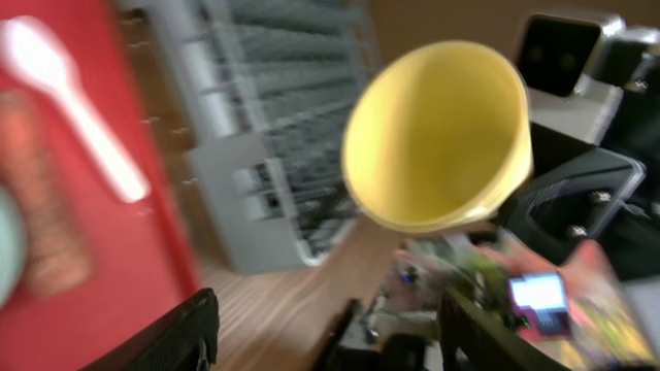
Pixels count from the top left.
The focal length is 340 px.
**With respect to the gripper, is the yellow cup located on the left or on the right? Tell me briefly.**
Confirmed: right.

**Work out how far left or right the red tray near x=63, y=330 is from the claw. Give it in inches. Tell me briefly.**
Approximately 8 in left.

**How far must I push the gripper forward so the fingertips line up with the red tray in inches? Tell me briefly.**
The red tray: 4 in.

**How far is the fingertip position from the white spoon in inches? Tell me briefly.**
About 12 in from the white spoon.

